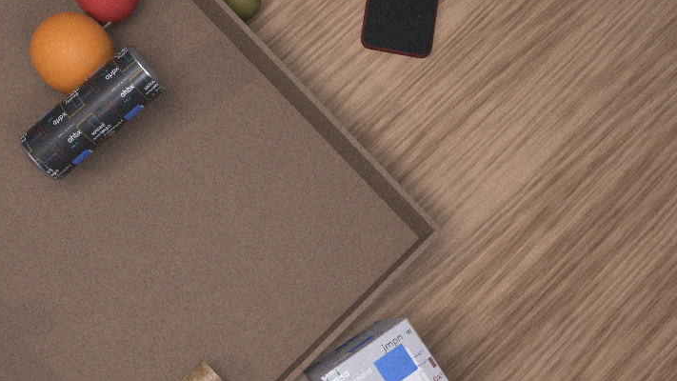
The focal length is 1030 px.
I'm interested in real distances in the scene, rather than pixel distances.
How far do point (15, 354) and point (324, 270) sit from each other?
11.65 inches

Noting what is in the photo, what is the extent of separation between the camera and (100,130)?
91.9 cm

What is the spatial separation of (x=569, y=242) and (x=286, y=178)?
294 mm

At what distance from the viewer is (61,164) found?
0.92m

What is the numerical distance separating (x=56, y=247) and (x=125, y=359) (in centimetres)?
12.3

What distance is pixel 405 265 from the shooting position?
94.2 centimetres

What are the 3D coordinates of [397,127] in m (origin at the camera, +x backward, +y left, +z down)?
(-1.037, -0.059, -0.064)

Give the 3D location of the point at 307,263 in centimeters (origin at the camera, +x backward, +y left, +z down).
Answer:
(-100.3, 3.0, 7.1)

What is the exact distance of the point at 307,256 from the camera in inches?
39.54

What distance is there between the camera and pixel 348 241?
39.82 inches

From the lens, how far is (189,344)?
978 mm

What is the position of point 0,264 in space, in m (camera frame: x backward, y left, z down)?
(-0.967, 0.314, 0.068)

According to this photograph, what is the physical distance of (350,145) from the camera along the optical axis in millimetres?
959

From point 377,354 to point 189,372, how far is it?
0.659 feet

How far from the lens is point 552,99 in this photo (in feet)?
3.48

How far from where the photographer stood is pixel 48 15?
1.00 meters
